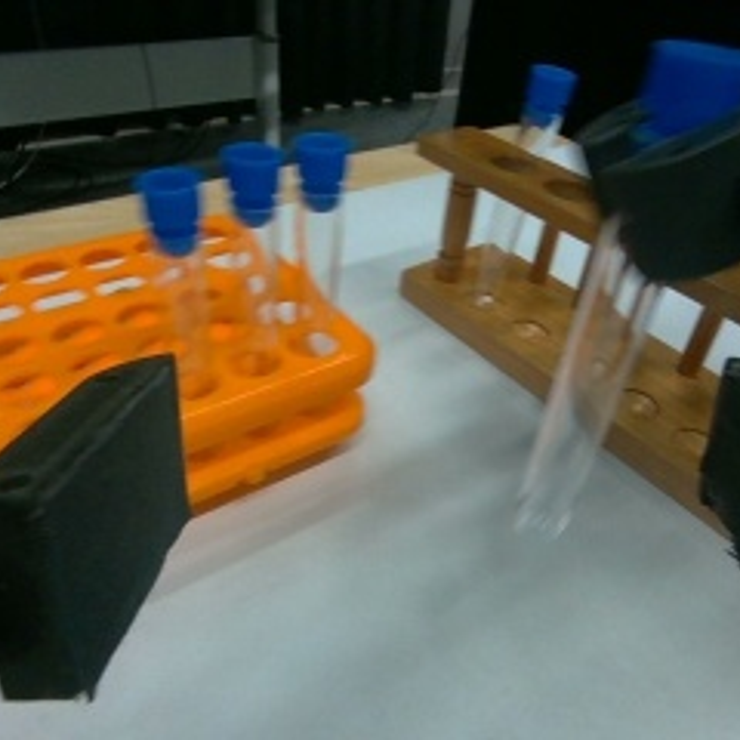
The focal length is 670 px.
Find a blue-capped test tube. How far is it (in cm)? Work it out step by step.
Pixel: (171, 183)
Edges: (157, 284), (206, 280)
Size in the image = √((206 − 157)² + (284 − 280)²) = 49 px
True size ≈ 1.4 cm
Distance from the camera = focal length × true size / size in the image = 670 × 1.4 / 49 = 19.1 cm
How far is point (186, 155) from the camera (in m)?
2.015
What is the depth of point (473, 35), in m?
1.462
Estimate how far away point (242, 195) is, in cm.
18.5
